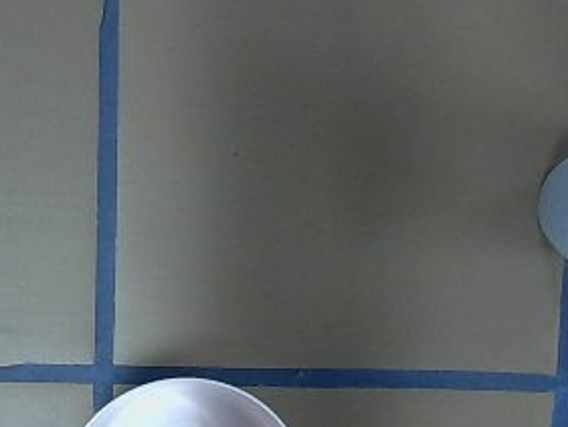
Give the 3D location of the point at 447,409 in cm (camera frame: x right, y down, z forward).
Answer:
(8.5, 10.2, 49.0)

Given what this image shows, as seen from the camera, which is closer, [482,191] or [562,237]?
[562,237]

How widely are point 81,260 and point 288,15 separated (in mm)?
160

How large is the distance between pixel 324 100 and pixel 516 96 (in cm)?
9.7

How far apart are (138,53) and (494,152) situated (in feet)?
0.61

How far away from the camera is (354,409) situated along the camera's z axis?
48.5cm

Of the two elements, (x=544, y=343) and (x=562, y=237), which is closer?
(x=562, y=237)

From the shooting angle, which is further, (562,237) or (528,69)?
(528,69)

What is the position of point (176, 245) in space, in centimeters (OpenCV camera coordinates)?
(-5.4, 1.6, 47.4)

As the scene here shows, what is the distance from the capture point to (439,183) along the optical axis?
48.5 centimetres

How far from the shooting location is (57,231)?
0.47 m

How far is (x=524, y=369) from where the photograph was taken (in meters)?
0.49

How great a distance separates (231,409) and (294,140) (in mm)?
139

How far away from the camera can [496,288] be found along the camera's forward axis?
1.608 feet

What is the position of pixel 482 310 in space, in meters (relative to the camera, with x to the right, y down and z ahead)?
(0.102, 0.050, 0.490)

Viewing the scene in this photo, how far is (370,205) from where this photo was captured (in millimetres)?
482

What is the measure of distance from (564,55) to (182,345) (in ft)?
0.79

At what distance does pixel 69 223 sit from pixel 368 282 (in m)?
0.15

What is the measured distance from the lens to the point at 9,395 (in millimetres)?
468

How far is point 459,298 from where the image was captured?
1.603 ft

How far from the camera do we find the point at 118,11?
1.531 feet
